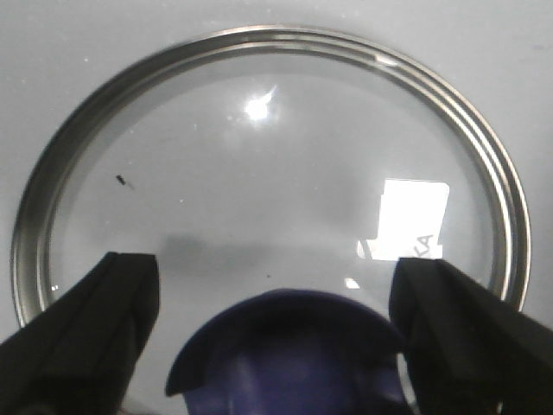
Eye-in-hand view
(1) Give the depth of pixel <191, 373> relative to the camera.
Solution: 9.6 cm
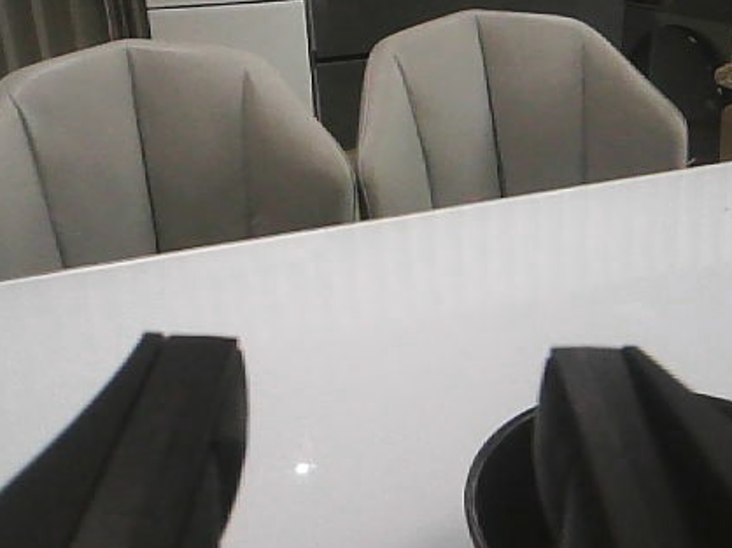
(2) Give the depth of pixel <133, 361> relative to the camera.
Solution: 10.5 cm
